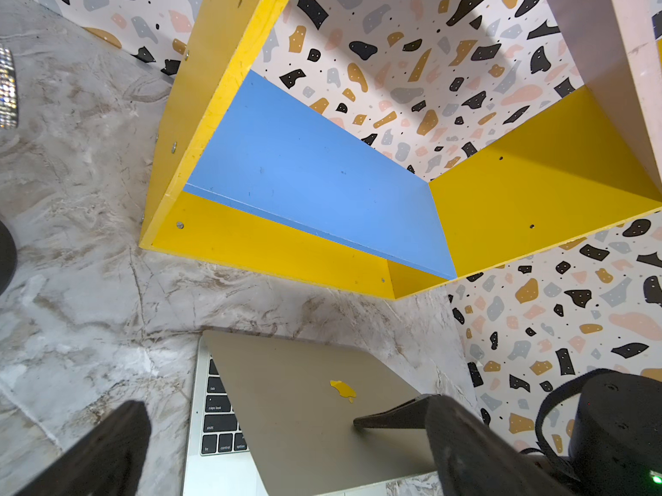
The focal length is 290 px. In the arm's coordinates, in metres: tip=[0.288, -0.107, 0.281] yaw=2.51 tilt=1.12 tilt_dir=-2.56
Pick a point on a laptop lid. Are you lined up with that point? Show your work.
Laptop lid: pixel (305, 409)
Spot straight below the gripper: (127, 424)
Offset right in the image ≈ 0.132 m
Offset up in the image ≈ 0.011 m
Image right, in the arm's axes = (cos(yaw), sin(yaw)) = (cos(2.51), sin(2.51)) = (-0.807, 0.590)
Image up, in the arm's axes = (-sin(yaw), cos(yaw)) = (-0.590, -0.807)
Move = offset right · image right + offset up · image up = 0.132 · (-0.807, 0.590) + 0.011 · (-0.590, -0.807) = (-0.113, 0.069) m
New position = tip + move = (0.288, -0.107) + (-0.113, 0.069) = (0.175, -0.038) m
Distance to move = √((-0.113)² + 0.069²) = 0.132 m
Lined up (within 0.02 m)? 0.132 ≥ 0.02, so no
